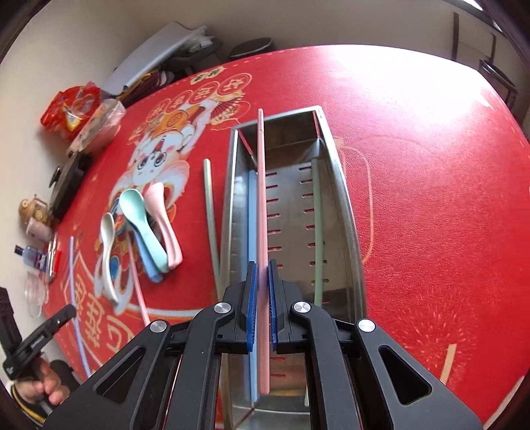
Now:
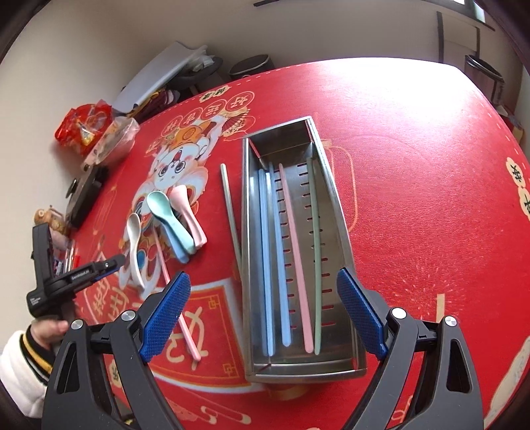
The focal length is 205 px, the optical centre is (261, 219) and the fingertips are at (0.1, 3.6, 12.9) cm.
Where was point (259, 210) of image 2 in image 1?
[246, 226]
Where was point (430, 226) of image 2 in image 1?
[454, 263]
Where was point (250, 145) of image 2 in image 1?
[240, 137]
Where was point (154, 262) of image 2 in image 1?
[127, 274]
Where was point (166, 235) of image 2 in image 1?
[138, 246]
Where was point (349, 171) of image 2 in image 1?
[365, 182]
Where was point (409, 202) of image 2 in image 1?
[435, 231]
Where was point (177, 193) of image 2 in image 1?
[153, 193]
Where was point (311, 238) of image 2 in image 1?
[312, 272]
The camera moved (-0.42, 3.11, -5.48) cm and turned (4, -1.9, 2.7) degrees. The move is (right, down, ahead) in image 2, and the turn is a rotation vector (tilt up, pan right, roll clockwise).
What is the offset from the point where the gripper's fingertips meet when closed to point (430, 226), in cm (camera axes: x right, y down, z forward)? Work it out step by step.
Same point in image 1: (454, 263)
Lens distortion: too large to triangulate
Estimated depth ≈ 16.0 cm
Right of the camera ≈ 17.7 cm
Down from the camera ≈ 0.7 cm
Offset = (right, down, depth) - fingertips = (17.7, 0.7, 16.0) - (0.1, 3.6, 12.9) = (17.6, -2.9, 3.1) cm
Is that point where the fingertips would close? no
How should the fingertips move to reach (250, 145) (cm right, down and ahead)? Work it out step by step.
Same point in image 1: (240, 137)
Lens distortion: too large to triangulate
Estimated depth ≈ 26.3 cm
Right of the camera ≈ -1.4 cm
Down from the camera ≈ -10.1 cm
Offset = (right, down, depth) - fingertips = (-1.4, -10.1, 26.3) - (0.1, 3.6, 12.9) = (-1.5, -13.7, 13.4) cm
Is that point where the fingertips would close? no
